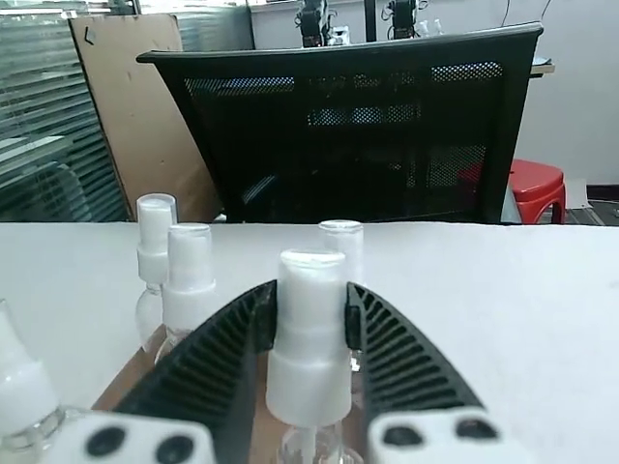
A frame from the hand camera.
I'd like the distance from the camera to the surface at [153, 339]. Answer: Maybe 9.2 in.
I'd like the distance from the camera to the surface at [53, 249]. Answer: Maybe 19.0 in.
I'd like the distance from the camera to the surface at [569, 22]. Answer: Maybe 69.8 in.
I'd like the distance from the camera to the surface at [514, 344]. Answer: Maybe 12.4 in.
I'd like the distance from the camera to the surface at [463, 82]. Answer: Maybe 19.2 in.
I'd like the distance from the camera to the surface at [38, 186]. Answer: Maybe 41.8 in.
